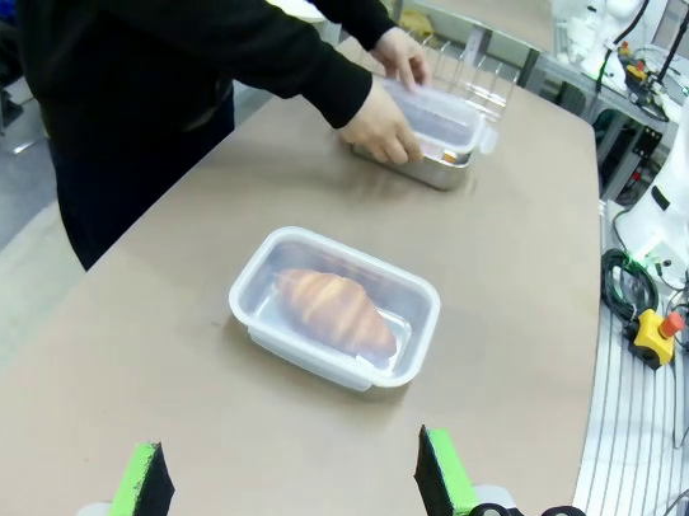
Query: I'm curious how wide the container at (404, 299) is.
Result: 5.2 inches, roughly.
Query: Guess the length of the container at (404, 299).
Result: Probably 7.8 inches.
Query: How far is the container at (404, 299) to the croissant at (331, 305)?
Result: That's roughly 3.2 inches.
